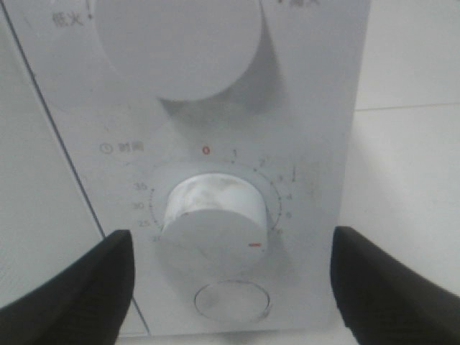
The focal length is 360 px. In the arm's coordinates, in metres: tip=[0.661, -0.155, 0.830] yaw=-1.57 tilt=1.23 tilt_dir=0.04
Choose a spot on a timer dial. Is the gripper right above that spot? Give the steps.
Timer dial: pixel (216, 226)
Spot straight below the gripper: (230, 252)
Error right in the image ~ -0.003 m
Error up in the image ~ 0.003 m
Image right, in the arm's axes = (cos(yaw), sin(yaw)) = (cos(-1.57), sin(-1.57)) = (0.001, -1.000)
Image up, in the arm's axes = (-sin(yaw), cos(yaw)) = (1.000, 0.001)
Move = error right * image right + error up * image up = -0.003 * (0.001, -1.000) + 0.003 * (1.000, 0.001) = (0.003, 0.003) m
New position = tip + move = (0.661, -0.155) + (0.003, 0.003) = (0.664, -0.152) m
Distance to move = sqrt(0.003**2 + 0.003**2) = 0.004 m
Lined up (within 0.02 m)? 0.004 < 0.02, so yes
